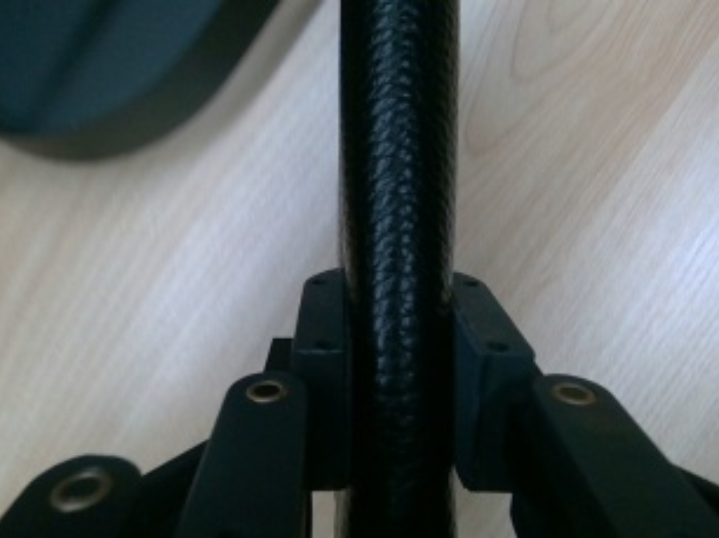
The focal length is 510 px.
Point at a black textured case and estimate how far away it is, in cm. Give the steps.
Position in the image: (400, 177)
Edges: (350, 281), (451, 282)
Apparent size = √((451 − 350)² + (282 − 281)²) = 101 px
Actual size ≈ 1.8 cm
Distance = focal length × actual size / apparent size = 510 × 1.8 / 101 = 9.1 cm
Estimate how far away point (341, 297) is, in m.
0.097
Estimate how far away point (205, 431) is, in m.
0.188
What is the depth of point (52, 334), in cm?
20.3
